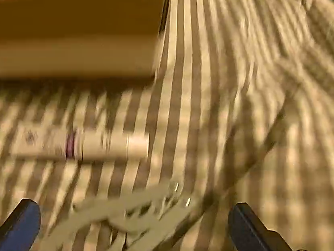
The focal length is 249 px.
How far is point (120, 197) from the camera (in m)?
0.176
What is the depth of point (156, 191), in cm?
17.3
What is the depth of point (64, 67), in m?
0.207
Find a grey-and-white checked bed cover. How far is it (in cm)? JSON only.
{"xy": [295, 104], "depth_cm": 18.9}
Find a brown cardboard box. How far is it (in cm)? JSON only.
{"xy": [54, 24], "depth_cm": 16.5}
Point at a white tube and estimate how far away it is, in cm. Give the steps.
Location: (83, 142)
Endpoints: (78, 162), (81, 128)
Apparent size = sqrt((81 - 78)^2 + (162 - 128)^2) = 34 px
Physical size: about 2.8 cm
Distance = focal length * physical size / apparent size = 249 * 2.8 / 34 = 20.5 cm
